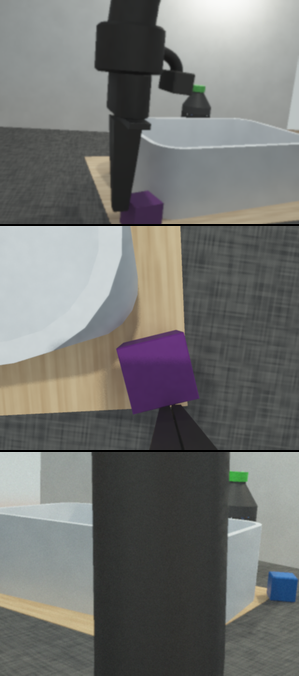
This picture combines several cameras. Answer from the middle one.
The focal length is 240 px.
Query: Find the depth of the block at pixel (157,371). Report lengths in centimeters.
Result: That's 11.9 cm.
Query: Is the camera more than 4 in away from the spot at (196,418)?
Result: yes
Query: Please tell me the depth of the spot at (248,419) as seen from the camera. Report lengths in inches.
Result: It's about 6.2 in away.
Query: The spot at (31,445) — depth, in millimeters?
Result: 159 mm, roughly.
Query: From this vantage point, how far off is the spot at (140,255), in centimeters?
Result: 14.9 cm, roughly.
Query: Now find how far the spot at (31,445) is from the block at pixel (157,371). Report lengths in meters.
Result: Approximately 0.108 m.
